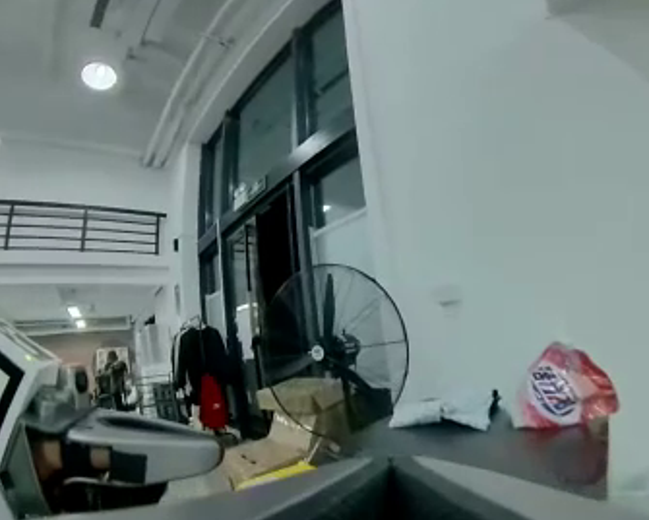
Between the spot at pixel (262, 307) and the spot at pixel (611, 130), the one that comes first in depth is the spot at pixel (611, 130).
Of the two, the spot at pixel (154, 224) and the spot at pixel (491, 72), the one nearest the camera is the spot at pixel (491, 72).
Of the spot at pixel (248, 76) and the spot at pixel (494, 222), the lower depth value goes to the spot at pixel (494, 222).
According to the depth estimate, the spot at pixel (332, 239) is 2.34 m from the camera.
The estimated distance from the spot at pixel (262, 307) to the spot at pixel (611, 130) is 2.88 m.
